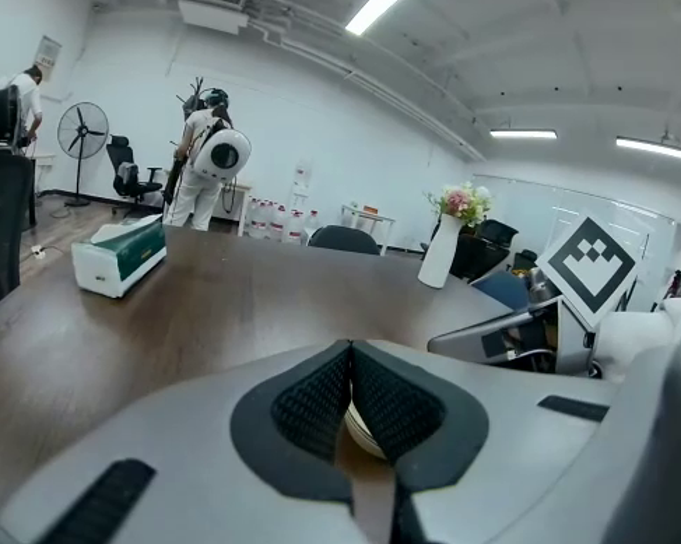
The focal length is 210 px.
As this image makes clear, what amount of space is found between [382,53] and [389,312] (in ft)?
13.22

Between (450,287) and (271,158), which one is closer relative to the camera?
(450,287)

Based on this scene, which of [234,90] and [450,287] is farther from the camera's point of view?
[234,90]

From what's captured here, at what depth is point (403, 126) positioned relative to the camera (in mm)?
3291

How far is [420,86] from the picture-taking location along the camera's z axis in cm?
289.5

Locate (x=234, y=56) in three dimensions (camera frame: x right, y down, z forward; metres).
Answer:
(-1.541, -2.930, 1.861)

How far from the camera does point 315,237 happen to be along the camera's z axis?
1.00 metres

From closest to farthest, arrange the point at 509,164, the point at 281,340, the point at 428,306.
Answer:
the point at 281,340
the point at 428,306
the point at 509,164

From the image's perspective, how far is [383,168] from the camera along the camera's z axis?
11.414 ft

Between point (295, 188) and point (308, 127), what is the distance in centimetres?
95.8

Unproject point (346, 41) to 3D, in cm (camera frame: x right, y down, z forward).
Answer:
(6.2, -341.1, 205.2)

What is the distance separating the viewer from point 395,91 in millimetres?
2441

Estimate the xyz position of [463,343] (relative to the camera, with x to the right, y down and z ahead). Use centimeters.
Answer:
(10.8, 6.6, 17.2)

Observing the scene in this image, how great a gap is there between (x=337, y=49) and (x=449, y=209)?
139.89 inches

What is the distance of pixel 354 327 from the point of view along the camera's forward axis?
14.08 inches

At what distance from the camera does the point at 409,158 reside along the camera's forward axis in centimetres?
362.0

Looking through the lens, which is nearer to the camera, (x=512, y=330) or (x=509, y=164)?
(x=512, y=330)

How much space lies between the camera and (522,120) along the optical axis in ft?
9.31

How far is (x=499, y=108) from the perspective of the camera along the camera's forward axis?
2662mm

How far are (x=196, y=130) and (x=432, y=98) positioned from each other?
13.773 feet

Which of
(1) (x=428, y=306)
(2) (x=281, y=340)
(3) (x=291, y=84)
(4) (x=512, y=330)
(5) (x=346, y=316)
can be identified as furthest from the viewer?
(3) (x=291, y=84)

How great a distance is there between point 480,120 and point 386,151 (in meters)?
1.89

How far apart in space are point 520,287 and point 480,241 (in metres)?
0.51
